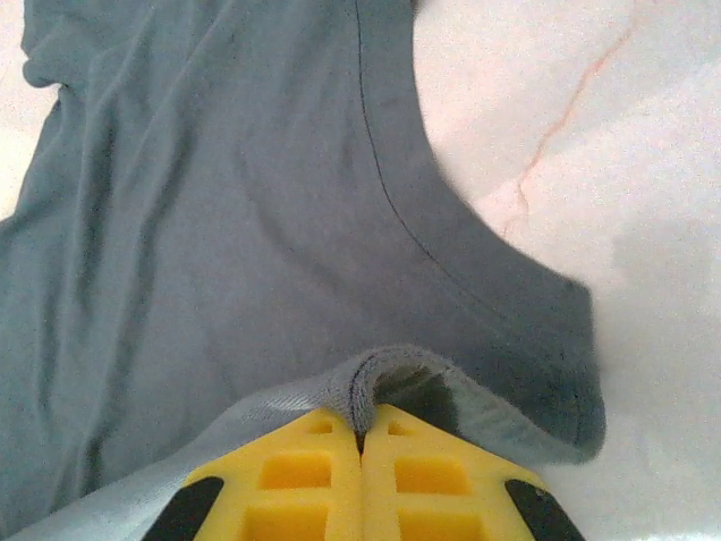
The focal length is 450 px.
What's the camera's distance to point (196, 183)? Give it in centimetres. 27.1
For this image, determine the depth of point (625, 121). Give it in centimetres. 15.2
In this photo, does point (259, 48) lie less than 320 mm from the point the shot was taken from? yep
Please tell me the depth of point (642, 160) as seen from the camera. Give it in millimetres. 150
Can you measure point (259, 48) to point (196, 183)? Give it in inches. 3.4
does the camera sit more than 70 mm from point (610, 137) yep
